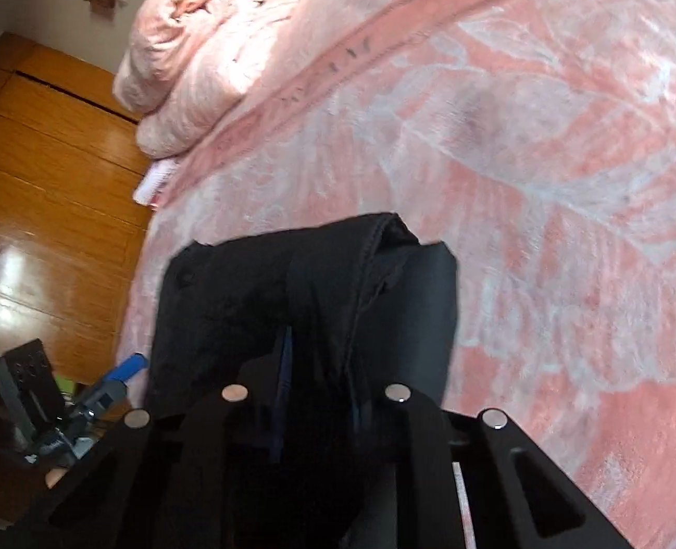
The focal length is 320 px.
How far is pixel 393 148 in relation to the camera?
22.1 cm

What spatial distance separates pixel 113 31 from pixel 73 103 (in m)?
0.626

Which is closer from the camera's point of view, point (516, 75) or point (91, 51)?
point (516, 75)

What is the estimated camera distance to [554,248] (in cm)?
12.4

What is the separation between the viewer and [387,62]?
255 millimetres

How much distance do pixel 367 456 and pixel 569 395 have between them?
98 millimetres

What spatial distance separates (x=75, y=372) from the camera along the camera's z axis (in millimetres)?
1496

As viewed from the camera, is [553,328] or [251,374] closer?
[251,374]

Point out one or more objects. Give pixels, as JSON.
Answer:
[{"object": "wooden wardrobe", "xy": [16, 185]}, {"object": "pants", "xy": [261, 294]}]

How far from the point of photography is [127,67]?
622 mm

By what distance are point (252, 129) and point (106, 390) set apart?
1.452 feet

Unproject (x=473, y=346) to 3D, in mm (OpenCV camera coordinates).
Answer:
(66, 35, 143)

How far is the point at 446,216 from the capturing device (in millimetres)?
175

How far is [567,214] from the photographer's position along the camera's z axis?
0.122m

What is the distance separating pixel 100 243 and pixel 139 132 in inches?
50.10

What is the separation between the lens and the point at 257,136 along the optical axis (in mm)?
445

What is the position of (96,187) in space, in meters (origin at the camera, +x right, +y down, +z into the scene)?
(-1.662, -0.583, 1.683)

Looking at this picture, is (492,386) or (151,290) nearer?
(492,386)
